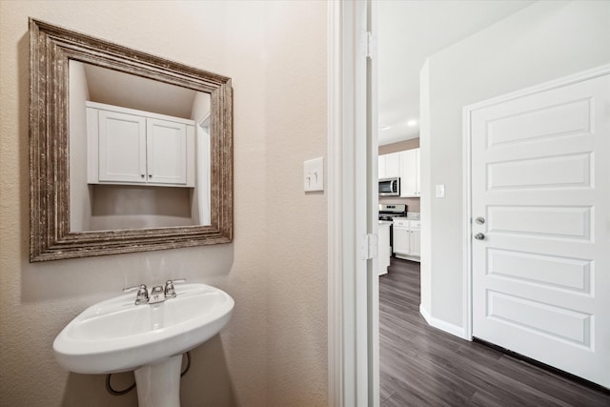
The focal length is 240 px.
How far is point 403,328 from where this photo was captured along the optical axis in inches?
88.8

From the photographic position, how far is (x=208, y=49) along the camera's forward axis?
3.76ft

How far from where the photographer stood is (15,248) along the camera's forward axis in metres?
0.80

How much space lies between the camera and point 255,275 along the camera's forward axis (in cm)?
125

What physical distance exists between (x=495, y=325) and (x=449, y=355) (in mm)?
462

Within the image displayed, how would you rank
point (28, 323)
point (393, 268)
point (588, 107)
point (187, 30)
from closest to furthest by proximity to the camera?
point (28, 323), point (187, 30), point (588, 107), point (393, 268)

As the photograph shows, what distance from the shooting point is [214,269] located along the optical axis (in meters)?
1.16

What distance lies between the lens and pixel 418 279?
371cm

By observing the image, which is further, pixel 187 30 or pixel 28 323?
pixel 187 30

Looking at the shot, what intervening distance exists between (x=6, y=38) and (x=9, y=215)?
1.96 ft

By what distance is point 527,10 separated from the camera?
172 centimetres

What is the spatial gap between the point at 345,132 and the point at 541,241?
1874 mm

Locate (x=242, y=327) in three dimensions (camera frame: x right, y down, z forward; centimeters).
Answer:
(-32, 63, 121)

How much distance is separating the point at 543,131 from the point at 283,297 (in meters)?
2.11

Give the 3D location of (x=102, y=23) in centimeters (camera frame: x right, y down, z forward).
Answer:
(-80, -71, 93)

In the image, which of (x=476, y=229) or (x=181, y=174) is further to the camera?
(x=476, y=229)

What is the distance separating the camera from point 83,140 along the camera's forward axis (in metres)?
0.91

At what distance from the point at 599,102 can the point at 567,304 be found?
131cm

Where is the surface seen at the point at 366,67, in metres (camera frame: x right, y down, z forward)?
(0.22, -0.49, 0.85)

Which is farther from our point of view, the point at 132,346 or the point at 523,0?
the point at 523,0

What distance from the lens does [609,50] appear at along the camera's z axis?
1418 millimetres

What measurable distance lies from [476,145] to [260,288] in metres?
2.07

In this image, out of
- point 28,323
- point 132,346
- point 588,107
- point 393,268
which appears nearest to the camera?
point 132,346
